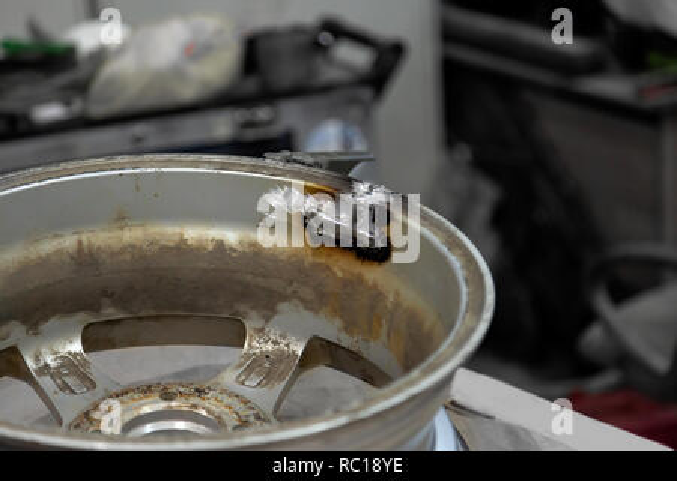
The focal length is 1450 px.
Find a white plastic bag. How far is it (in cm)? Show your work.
Position in the image: (167, 66)
Endpoints: (86, 102), (238, 38)
Size in pixels = √((238 - 86)² + (102 - 38)²) = 165 px
Actual size ≈ 28.7 cm
Depth = focal length × actual size / size in pixels = 1450 × 28.7 / 165 = 252.2 cm
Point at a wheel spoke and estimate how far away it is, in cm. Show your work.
Position in the image: (63, 369)
Endpoints: (44, 325), (83, 409)
Size in pixels = √((83 - 44)² + (409 - 325)²) = 93 px
Actual size ≈ 8.4 cm
Depth = focal length × actual size / size in pixels = 1450 × 8.4 / 93 = 131.0 cm
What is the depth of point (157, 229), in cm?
131.6
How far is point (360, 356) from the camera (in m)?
1.283
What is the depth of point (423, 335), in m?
1.174
